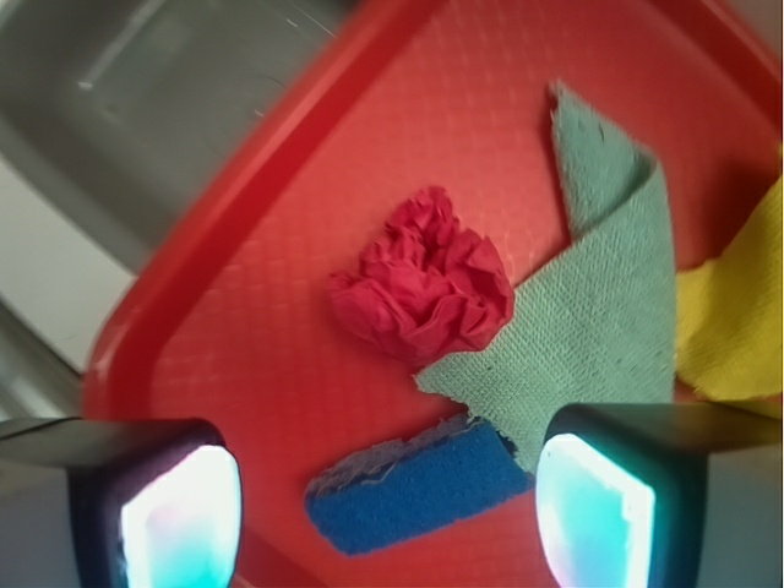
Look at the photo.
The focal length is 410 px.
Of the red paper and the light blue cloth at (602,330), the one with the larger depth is the light blue cloth.
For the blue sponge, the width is 3.3 centimetres.
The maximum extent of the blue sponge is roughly 7.6 centimetres.
